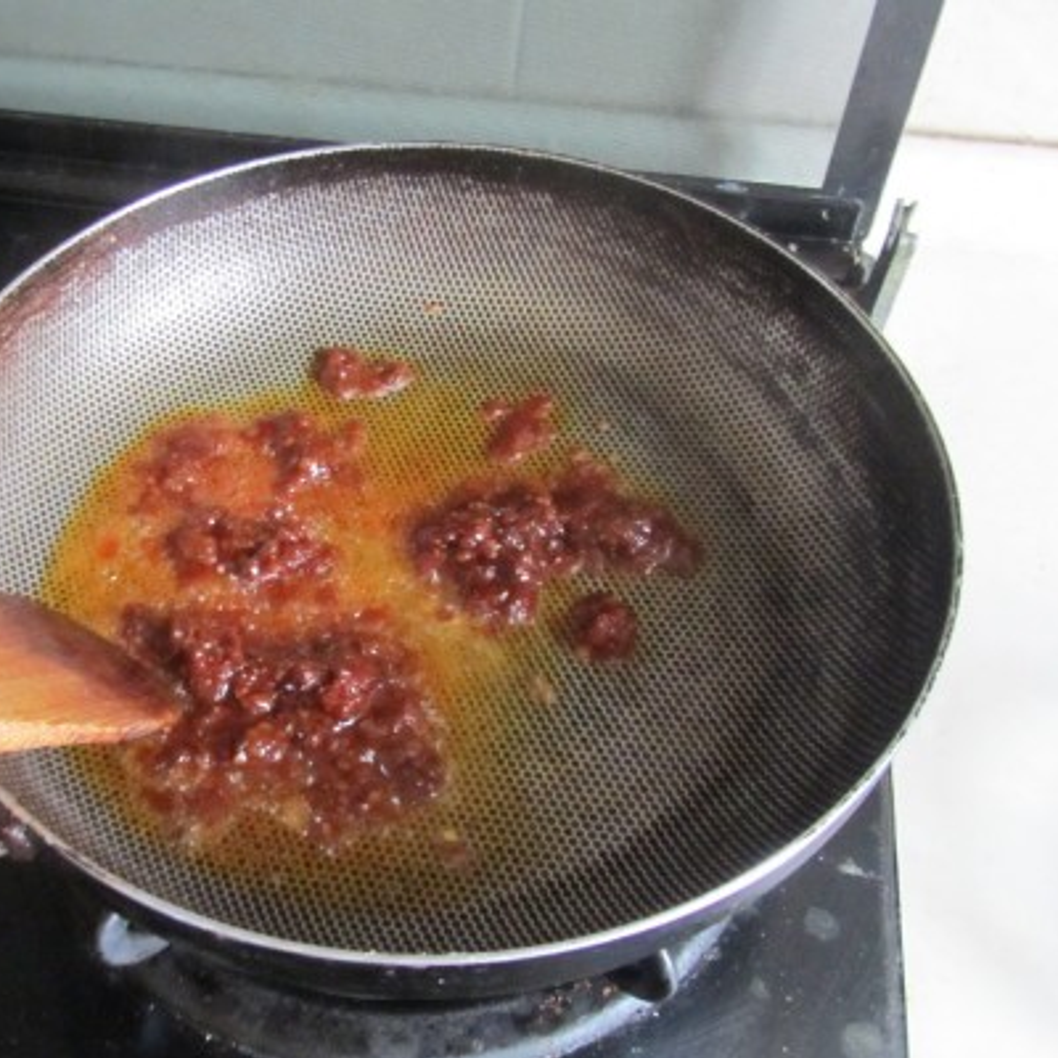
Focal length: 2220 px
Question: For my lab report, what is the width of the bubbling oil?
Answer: 17.0 centimeters.

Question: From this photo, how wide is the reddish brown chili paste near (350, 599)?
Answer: 17.3 centimeters.

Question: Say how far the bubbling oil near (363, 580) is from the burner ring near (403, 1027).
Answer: 13.6 centimeters.

